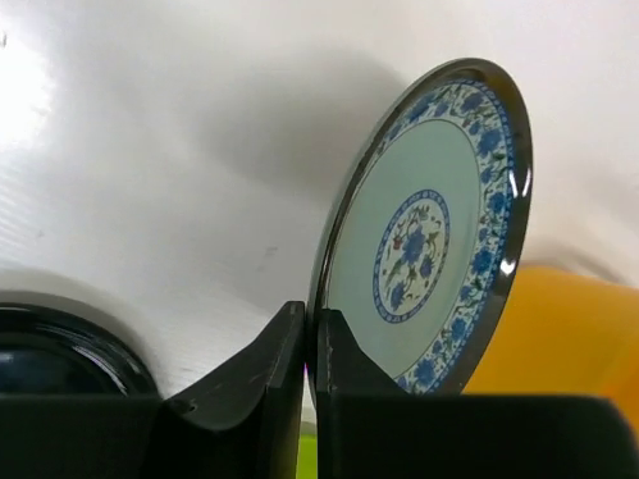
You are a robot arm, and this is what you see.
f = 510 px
**Question:** By how much does the camera's distance to the point at (x=603, y=54) exceed its distance to the point at (x=347, y=246)? A rough figure will do.
**Answer:** 18cm.

**Question:** Which is closer to the camera if you compare the point at (x=566, y=23) and the point at (x=446, y=304)?
**Answer:** The point at (x=446, y=304).

**Question:** Kindly provide the distance between the point at (x=566, y=23) and the point at (x=332, y=386). A rough figure will do.
**Answer:** 33cm.

**Question:** Distance of the point at (x=332, y=386) from the lens? A rough figure will do.
**Answer:** 8cm.

